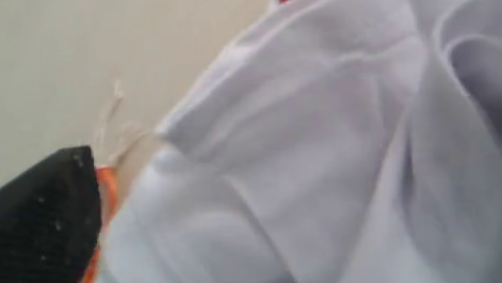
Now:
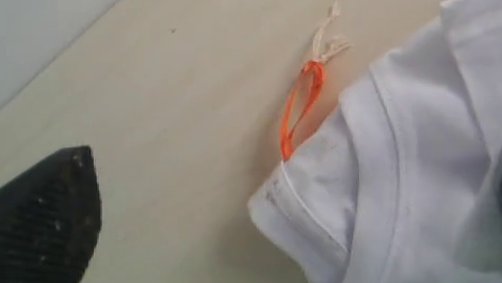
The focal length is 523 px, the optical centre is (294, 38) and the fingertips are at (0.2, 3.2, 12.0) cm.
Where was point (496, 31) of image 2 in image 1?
[250, 122]
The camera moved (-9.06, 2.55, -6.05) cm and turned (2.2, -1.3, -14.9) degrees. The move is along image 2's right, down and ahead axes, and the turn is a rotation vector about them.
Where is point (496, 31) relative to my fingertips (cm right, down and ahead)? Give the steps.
Same point in image 1: (250, 122)
Lens distortion: small
Corrected for the turn = (250, 122) rotated by (-2.2, 1.3, 14.9) degrees = (239, 130)
Shift in x = 239 - 496 = -257 px
Pixels from centre = 239 - 294 = -55 px
Depth = (focal length × move right - pixels from centre × move ahead) / shift = (523 × (-9.06) - (-55) × (-6.05)) / (-257) = (-4738.38 - 332.75) / (-257) = -5071.13 / (-257) = 19.7 cm
Right of the camera = (x - centre x) × depth / focal length = (496 - 294) × 19.7 / 523 = 7.6 cm
Down from the camera = (y - centre y) × depth / focal length = (31 - 38) × 19.7 / 523 = -0.3 cm
From the fingertips = (right, down, depth) - fingertips = (7.6, -0.3, 19.7) - (0.2, 3.2, 12.0) = (7.4, -3.5, 7.7) cm
Between the fingers? no
